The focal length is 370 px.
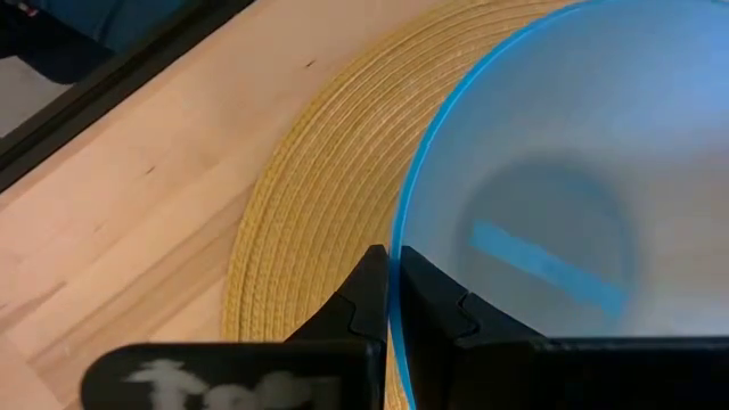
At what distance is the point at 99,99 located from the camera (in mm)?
173

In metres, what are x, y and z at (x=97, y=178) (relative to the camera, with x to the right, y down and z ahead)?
(-0.122, -0.011, 0.171)

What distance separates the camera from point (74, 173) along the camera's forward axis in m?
0.171

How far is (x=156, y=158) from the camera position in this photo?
174 millimetres

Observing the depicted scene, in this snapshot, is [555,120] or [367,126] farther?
[367,126]

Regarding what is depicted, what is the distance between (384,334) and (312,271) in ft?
0.379

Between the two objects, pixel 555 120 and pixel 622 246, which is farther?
pixel 622 246

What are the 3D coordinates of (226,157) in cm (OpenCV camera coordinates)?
(-6.4, -2.1, 17.6)

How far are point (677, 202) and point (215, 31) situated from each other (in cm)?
22.2

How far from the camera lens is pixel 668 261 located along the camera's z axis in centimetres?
16.2

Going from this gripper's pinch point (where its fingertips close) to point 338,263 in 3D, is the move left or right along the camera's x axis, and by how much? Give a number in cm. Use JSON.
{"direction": "left", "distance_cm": 2.1}

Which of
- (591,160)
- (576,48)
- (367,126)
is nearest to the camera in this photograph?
(576,48)

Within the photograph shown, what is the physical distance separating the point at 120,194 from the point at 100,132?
0.031 meters

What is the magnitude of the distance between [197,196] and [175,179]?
1.3 centimetres

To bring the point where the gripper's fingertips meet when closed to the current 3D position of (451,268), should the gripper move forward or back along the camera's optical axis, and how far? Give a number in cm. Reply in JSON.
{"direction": "forward", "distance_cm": 4.3}

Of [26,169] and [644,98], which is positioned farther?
[26,169]

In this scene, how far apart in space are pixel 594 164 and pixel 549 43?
62 mm

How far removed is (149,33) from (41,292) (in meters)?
0.129

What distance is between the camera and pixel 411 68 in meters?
0.184

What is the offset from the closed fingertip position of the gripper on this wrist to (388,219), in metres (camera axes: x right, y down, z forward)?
(0.003, -0.011, 0.069)

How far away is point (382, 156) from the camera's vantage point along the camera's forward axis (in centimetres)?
18.0

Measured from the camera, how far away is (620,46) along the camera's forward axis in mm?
124

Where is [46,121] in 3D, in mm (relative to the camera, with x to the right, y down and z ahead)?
(-145, -38, 170)

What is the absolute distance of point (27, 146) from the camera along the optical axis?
6.66 inches

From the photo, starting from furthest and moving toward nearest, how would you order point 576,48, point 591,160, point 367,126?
point 367,126
point 591,160
point 576,48

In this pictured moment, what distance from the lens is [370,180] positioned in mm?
179

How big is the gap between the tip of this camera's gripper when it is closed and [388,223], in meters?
0.069
